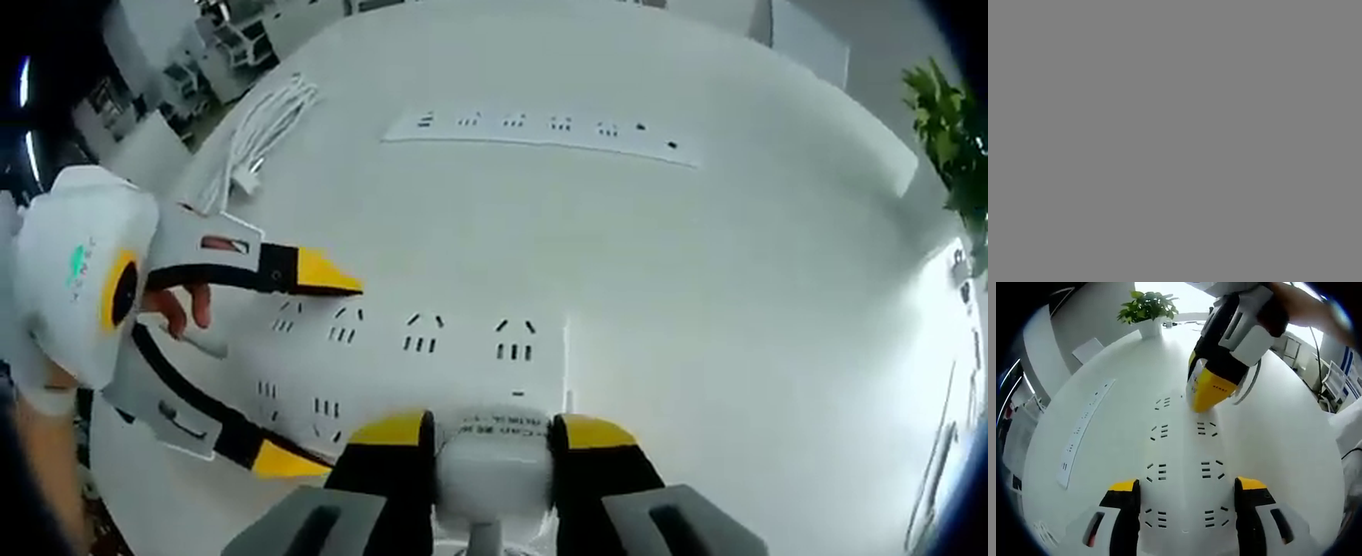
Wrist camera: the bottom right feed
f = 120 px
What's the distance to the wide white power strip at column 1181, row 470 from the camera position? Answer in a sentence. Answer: From the viewpoint of this photo, the wide white power strip at column 1181, row 470 is 9.6 cm away.
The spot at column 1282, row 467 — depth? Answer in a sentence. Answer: From the viewpoint of this photo, the spot at column 1282, row 467 is 11.4 cm away.
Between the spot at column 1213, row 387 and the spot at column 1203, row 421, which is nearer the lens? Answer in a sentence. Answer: Comparing the spot at column 1203, row 421 and the spot at column 1213, row 387, the smaller distance from the camera belongs to the spot at column 1213, row 387.
